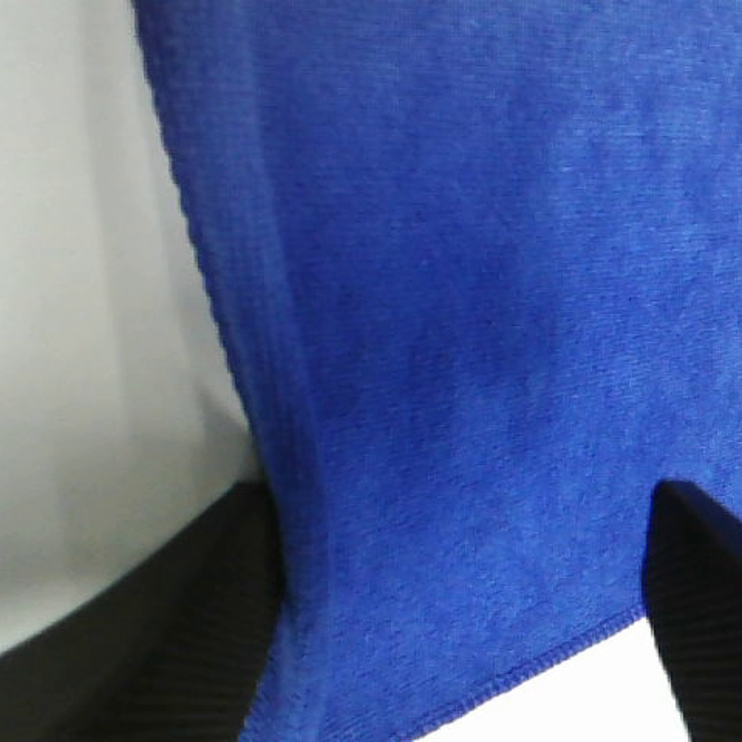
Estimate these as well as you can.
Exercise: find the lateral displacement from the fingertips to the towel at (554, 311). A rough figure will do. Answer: right: 2 cm
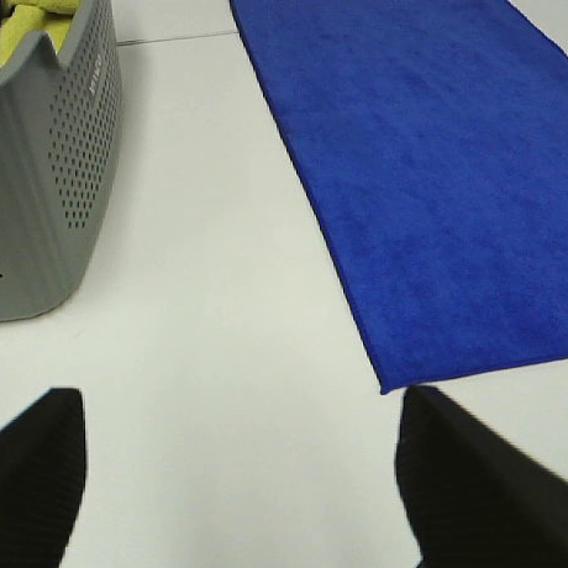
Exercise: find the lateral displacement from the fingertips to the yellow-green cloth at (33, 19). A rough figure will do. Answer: left: 15 cm
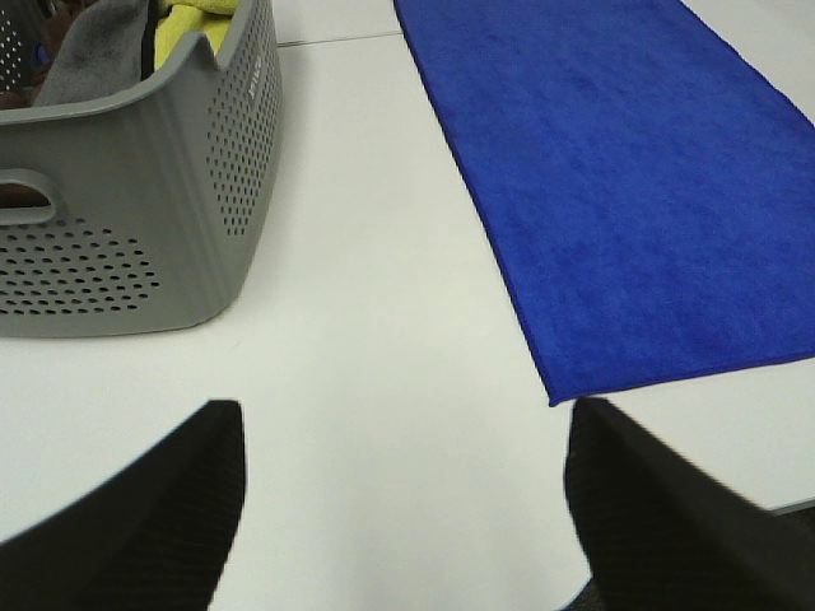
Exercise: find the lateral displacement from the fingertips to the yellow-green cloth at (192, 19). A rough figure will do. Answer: left: 15 cm
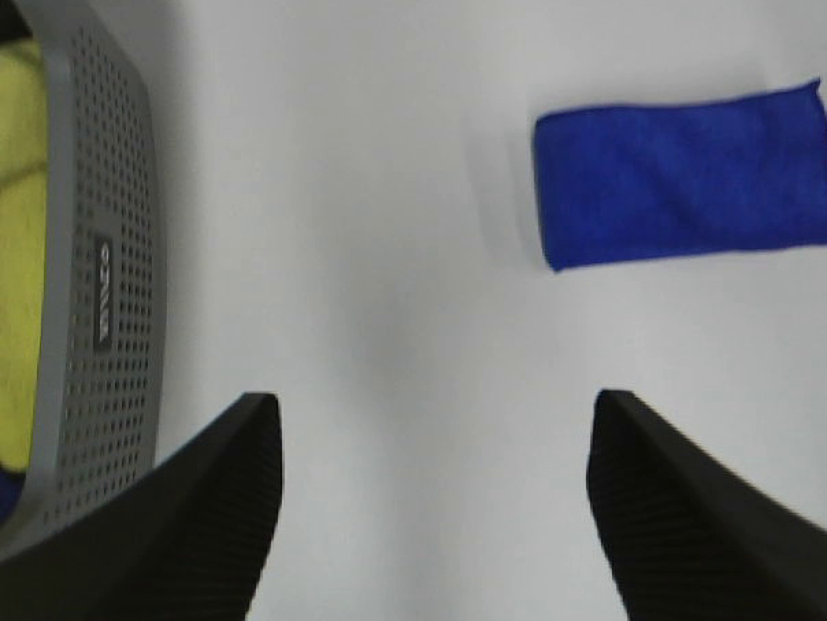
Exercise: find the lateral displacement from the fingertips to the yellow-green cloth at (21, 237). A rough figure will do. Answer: left: 18 cm
